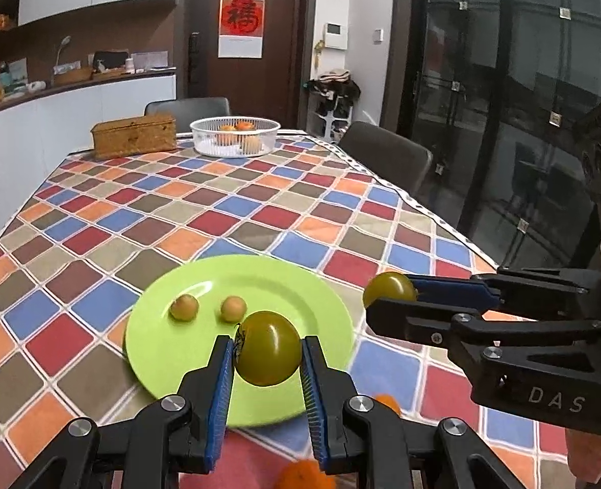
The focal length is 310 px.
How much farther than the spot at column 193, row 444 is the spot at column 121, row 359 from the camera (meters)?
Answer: 0.184
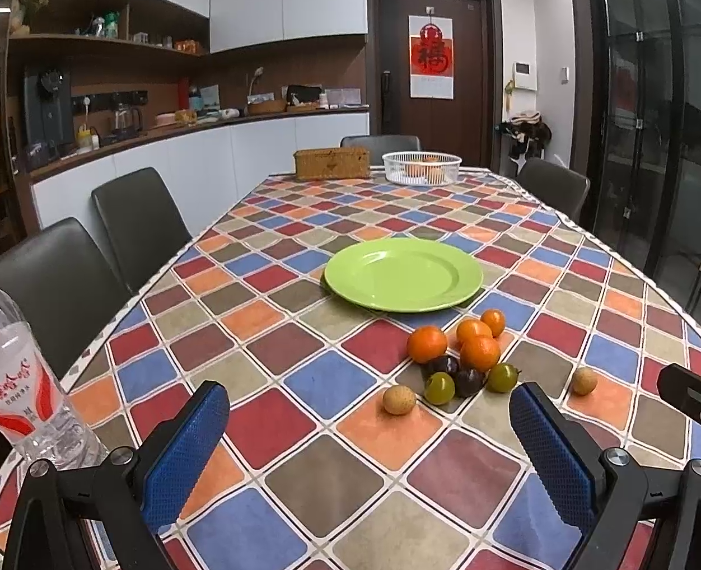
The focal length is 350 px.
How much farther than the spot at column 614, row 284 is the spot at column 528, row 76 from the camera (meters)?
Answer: 1.499
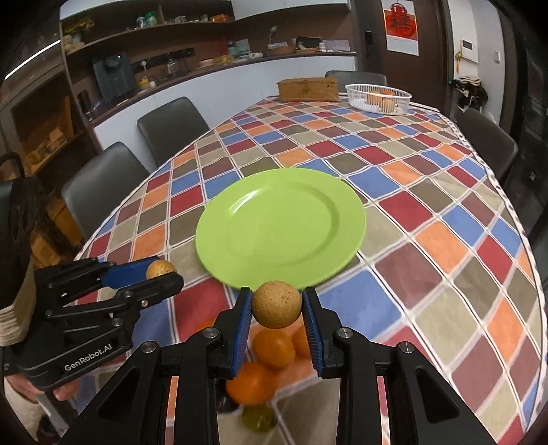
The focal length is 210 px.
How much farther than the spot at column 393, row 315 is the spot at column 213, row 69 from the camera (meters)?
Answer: 0.919
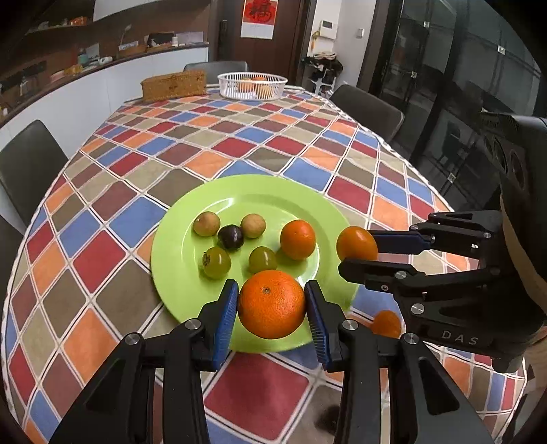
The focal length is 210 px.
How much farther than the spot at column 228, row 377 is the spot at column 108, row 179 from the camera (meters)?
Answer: 0.142
